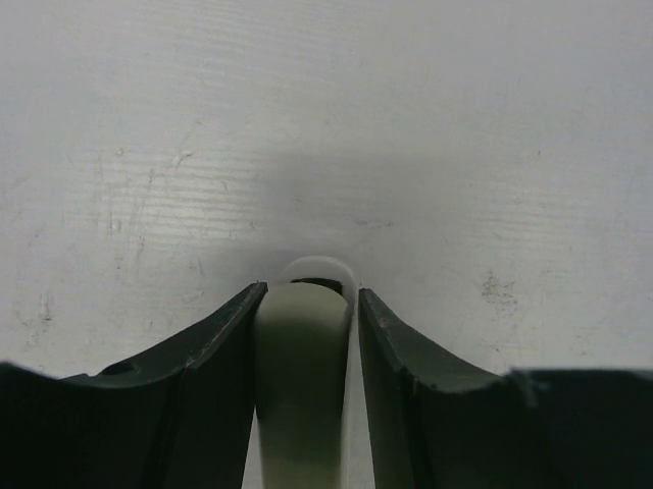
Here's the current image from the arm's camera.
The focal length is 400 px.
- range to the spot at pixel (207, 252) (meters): 0.166
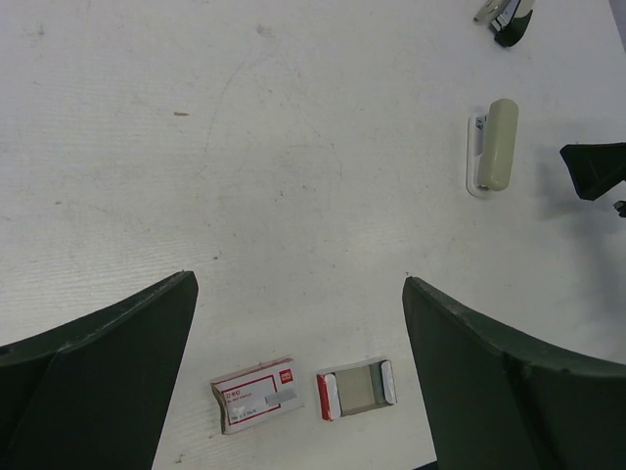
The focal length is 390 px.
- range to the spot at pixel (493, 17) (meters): 0.500
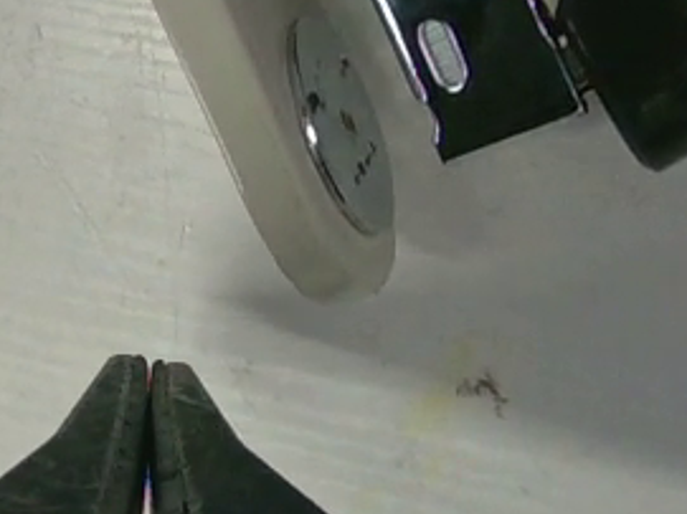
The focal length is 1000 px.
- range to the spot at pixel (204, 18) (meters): 0.108
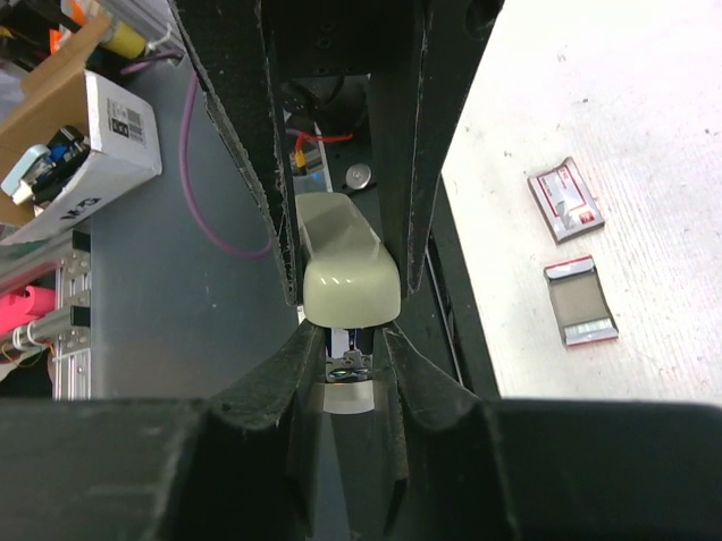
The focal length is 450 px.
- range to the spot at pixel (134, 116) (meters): 0.628
